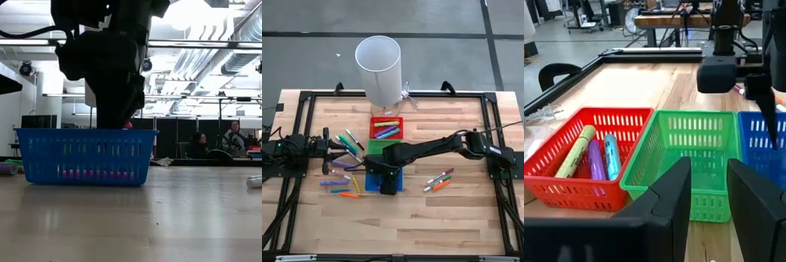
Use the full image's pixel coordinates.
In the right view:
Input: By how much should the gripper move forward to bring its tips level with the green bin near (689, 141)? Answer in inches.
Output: In the pointing direction, the distance still to close between the jaws and the green bin near (689, 141) is 9.2 inches.
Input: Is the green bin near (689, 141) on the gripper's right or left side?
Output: Compared with the jaws, the green bin near (689, 141) is off to the left.
